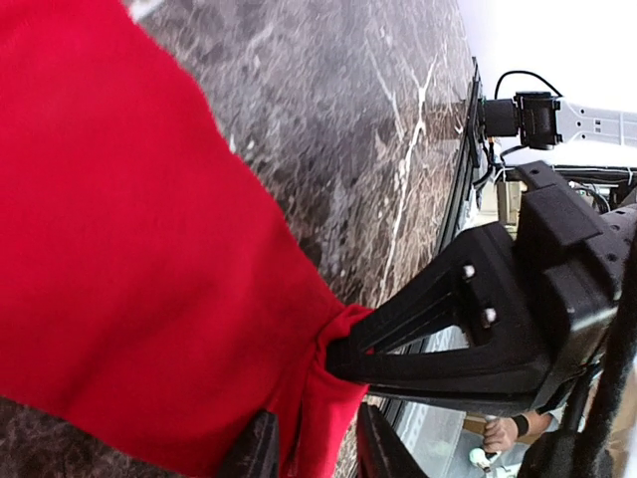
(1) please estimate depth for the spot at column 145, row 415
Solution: roughly 2.7 inches
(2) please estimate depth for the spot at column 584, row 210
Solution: roughly 3.2 inches
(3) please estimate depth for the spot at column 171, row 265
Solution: roughly 2.9 inches
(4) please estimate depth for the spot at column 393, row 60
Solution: roughly 7.7 inches
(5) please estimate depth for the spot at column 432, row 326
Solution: roughly 5.2 inches
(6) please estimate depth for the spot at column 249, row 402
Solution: roughly 3.7 inches
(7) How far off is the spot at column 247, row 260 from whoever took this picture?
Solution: roughly 3.7 inches
